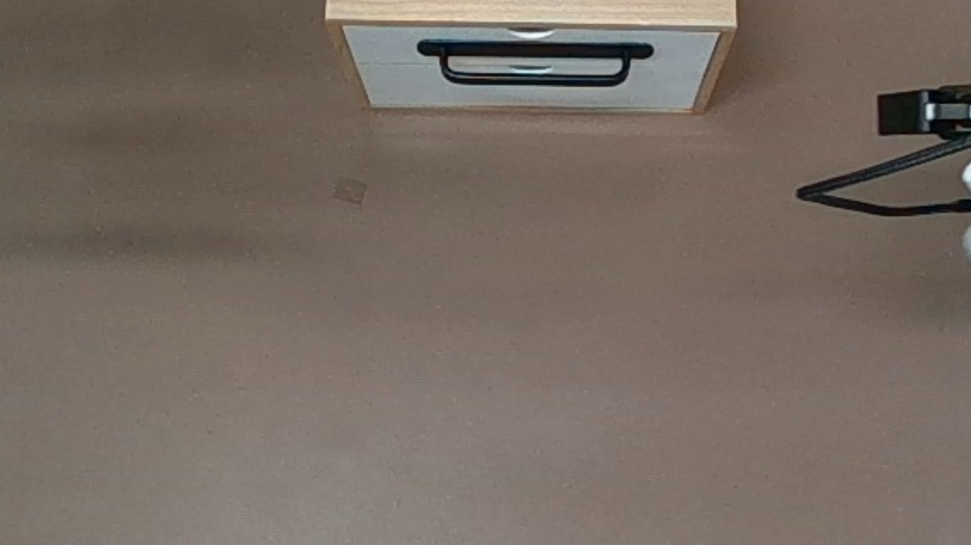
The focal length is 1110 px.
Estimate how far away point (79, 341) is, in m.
1.061
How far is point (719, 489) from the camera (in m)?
1.017
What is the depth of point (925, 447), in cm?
102.9
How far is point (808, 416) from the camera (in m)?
1.038
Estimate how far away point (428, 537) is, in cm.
100.4
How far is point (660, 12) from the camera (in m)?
0.937
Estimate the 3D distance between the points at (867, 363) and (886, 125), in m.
0.410
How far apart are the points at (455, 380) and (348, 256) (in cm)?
16.1
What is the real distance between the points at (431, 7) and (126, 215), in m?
0.399
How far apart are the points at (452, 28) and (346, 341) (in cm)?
32.6
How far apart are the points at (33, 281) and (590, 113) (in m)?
0.574
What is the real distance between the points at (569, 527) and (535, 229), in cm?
28.2
